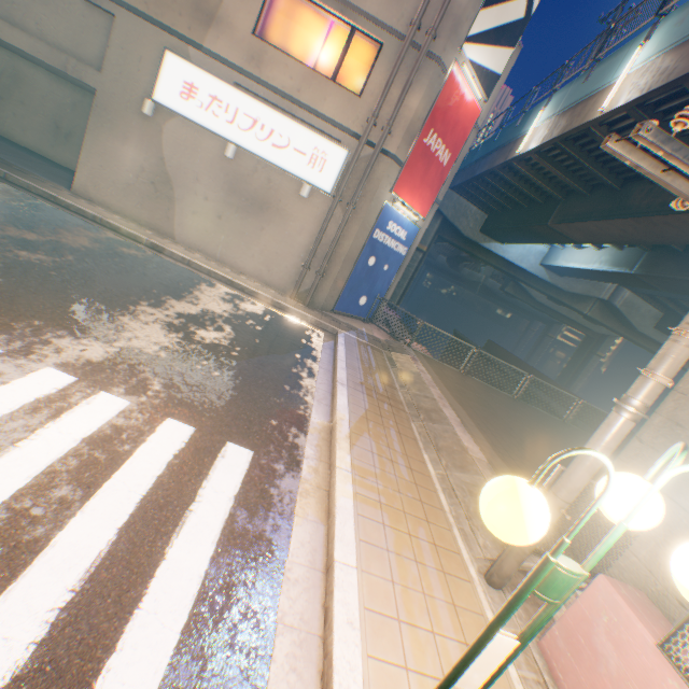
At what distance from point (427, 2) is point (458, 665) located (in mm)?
14336

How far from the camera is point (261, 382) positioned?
6.04 metres

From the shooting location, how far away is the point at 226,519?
3252 millimetres

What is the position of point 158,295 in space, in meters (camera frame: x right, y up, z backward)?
(-4.03, 1.06, -7.47)

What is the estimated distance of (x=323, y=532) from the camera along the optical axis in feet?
11.9

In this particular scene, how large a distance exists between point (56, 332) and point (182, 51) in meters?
10.7

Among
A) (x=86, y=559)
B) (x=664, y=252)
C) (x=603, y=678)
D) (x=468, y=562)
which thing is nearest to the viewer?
(x=86, y=559)

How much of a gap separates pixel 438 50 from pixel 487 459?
39.3ft

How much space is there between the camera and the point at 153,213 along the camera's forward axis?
466 inches

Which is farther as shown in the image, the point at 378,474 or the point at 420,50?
the point at 420,50

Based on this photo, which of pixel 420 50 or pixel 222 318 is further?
pixel 420 50

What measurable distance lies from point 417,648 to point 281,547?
1.38 metres

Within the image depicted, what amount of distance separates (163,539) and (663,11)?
16306 mm

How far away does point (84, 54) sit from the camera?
10766 millimetres

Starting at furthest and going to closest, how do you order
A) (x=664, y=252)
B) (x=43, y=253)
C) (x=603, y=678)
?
(x=664, y=252)
(x=43, y=253)
(x=603, y=678)

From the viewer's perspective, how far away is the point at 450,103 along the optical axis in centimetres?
1184

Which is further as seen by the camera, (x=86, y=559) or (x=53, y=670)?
(x=86, y=559)

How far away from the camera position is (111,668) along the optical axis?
6.59 feet

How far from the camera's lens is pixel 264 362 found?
6.88m

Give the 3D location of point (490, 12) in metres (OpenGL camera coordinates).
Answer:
(4.65, 10.58, -10.98)

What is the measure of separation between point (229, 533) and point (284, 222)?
10.7m

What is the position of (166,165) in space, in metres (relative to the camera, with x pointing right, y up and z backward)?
(-5.91, 5.95, -11.43)

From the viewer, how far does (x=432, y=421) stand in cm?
727
